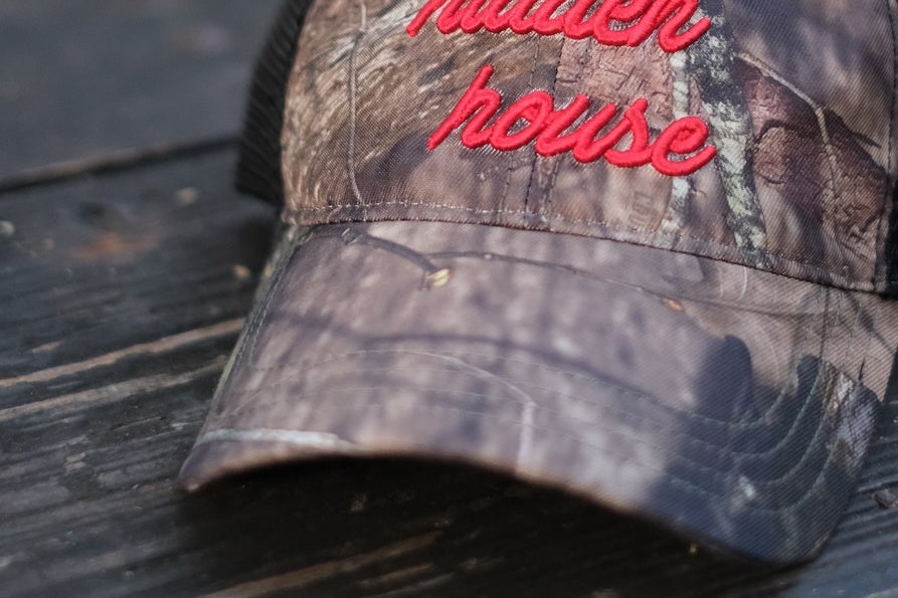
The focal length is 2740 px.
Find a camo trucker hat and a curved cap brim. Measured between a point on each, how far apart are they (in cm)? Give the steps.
Camo trucker hat: pixel (622, 167), depth ≈ 64.9 cm
Curved cap brim: pixel (565, 377), depth ≈ 61.1 cm
Gap in the image plane ≈ 4.6 cm
Depth gap = 64.9 - 61.1 = 3.8 cm
Straight-line distance = √(gap in the image plane² + depth gap²) = √(4.6² + 3.8²) = 6.0 cm
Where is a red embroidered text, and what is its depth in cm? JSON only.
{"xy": [563, 4], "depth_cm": 67.1}
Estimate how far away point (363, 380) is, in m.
0.614
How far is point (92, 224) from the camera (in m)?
0.774
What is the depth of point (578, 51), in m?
0.665
